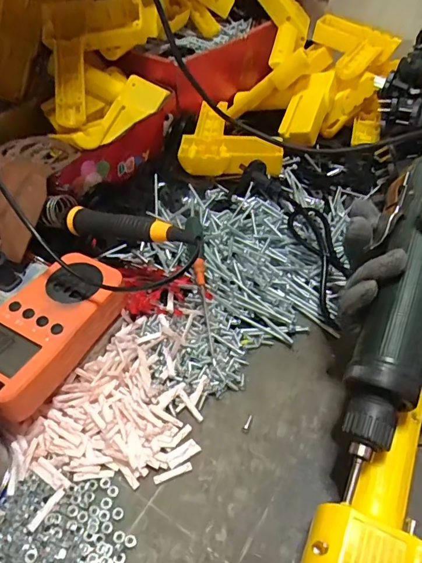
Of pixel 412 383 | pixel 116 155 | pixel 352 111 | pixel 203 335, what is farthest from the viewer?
pixel 352 111

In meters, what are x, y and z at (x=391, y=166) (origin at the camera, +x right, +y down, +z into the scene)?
(0.194, -0.123, 0.475)

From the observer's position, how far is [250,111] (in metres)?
0.612

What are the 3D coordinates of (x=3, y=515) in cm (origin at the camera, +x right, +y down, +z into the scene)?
(-13.1, 14.8, 28.0)

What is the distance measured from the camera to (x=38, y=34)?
0.505m

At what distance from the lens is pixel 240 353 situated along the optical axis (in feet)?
1.197

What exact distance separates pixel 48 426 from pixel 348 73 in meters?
0.514

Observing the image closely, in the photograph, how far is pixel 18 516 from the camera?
27.8 centimetres

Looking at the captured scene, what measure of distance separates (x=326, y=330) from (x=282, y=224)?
11.8 cm

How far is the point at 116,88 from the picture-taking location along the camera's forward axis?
1.692 feet

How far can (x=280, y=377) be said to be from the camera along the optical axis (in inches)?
14.07

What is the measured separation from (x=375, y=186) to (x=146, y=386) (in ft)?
1.114

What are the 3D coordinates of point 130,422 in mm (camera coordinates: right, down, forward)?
(-57, 100, 314)

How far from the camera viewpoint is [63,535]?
0.896ft

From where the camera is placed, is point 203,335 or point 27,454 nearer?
point 27,454

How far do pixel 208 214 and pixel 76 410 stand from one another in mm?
232

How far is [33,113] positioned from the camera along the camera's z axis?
1.689 ft

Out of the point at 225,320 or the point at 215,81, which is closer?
the point at 225,320

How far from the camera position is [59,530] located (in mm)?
275

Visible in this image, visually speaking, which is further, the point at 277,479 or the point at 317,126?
the point at 317,126

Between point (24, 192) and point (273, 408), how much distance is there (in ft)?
0.943

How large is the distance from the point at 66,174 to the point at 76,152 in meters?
0.023

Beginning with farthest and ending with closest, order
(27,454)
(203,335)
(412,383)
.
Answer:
(203,335) > (27,454) > (412,383)
